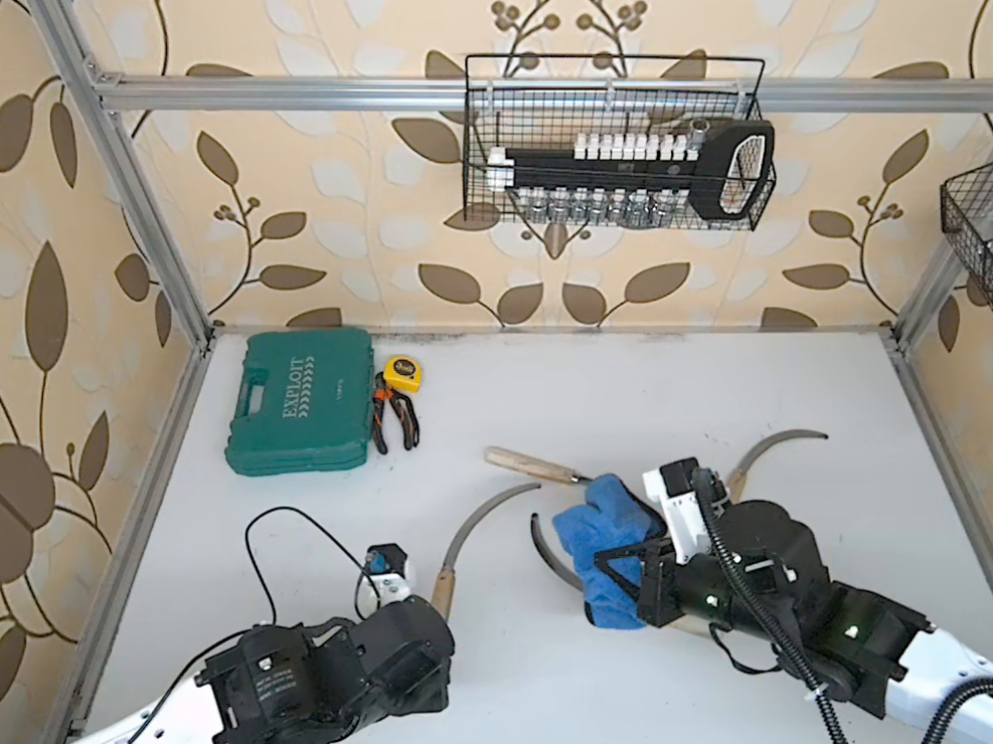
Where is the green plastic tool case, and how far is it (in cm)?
(304, 399), 107.5 cm
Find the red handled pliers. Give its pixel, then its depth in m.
(382, 393), 1.134 m
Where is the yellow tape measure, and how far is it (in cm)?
(402, 372), 114.7 cm
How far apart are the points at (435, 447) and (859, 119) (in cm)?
72.8
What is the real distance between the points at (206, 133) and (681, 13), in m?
0.631
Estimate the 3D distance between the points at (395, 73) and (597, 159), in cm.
29.3
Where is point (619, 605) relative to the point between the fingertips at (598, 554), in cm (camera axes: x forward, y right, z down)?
-2.7, 1.7, 4.5
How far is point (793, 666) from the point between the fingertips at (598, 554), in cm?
23.8
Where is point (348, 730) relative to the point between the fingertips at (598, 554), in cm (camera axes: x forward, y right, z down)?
-22.6, -20.5, 8.0
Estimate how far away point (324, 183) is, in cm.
105.7
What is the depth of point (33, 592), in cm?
85.8
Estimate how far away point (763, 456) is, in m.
1.078
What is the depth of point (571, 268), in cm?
117.2
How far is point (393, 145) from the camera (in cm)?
100.7
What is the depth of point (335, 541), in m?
0.653
